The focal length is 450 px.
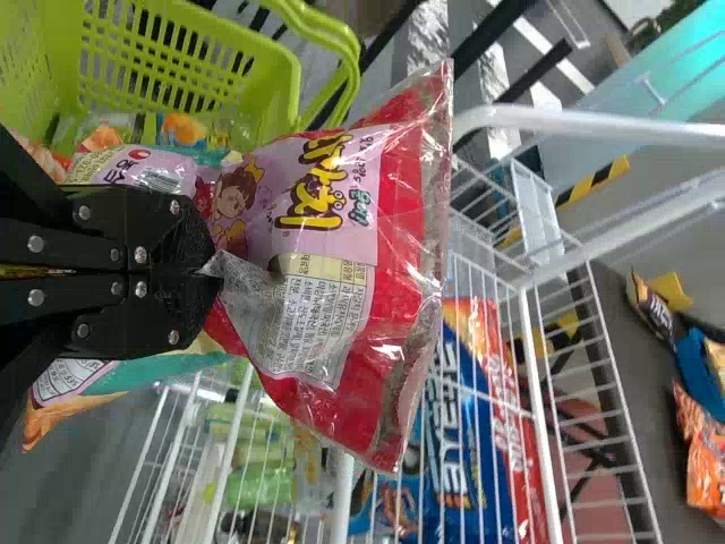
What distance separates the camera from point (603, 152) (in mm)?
1922

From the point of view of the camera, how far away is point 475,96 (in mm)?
3177

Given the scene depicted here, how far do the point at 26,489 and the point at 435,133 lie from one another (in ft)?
3.960

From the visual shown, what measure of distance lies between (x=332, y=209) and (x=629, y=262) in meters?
1.695

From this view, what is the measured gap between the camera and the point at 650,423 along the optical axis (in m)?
1.039

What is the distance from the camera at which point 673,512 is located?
3.005ft

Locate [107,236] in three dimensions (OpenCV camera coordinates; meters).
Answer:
(-0.073, -0.009, 0.124)

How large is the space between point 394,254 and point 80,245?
10.6 centimetres

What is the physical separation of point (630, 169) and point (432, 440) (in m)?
1.733

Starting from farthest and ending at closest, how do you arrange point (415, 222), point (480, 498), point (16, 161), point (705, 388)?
1. point (705, 388)
2. point (480, 498)
3. point (415, 222)
4. point (16, 161)

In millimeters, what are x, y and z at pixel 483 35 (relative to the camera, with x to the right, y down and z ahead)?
(476, -967, 1828)

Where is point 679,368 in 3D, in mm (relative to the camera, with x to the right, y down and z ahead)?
(887, 284, 1258)

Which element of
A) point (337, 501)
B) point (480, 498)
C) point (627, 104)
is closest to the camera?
point (337, 501)

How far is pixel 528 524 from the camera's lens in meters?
0.442

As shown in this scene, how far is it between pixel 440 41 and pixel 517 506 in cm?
338.3

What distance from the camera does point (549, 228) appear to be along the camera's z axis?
5.944ft

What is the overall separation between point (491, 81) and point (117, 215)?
3.781 metres

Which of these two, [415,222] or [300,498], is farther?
[300,498]

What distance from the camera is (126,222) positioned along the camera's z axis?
0.425 ft

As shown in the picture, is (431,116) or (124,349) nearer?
(124,349)

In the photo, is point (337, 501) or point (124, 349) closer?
point (124, 349)

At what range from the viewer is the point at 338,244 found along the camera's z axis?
0.170 metres

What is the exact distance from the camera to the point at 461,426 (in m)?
0.476
